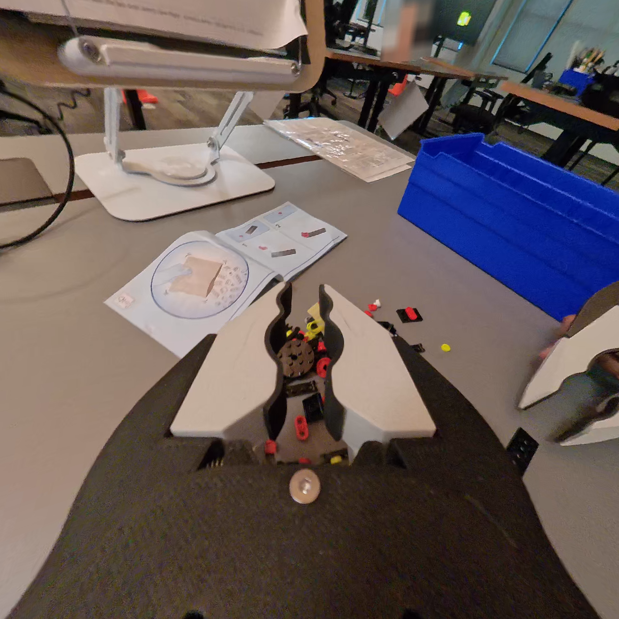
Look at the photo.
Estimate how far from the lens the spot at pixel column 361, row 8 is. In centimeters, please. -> 331.8
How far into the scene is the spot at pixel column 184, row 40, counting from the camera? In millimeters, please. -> 217
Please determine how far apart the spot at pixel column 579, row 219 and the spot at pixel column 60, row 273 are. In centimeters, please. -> 67.6
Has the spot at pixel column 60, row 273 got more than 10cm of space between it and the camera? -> Yes
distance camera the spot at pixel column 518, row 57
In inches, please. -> 185.6
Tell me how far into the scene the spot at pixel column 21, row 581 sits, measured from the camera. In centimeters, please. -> 11.8
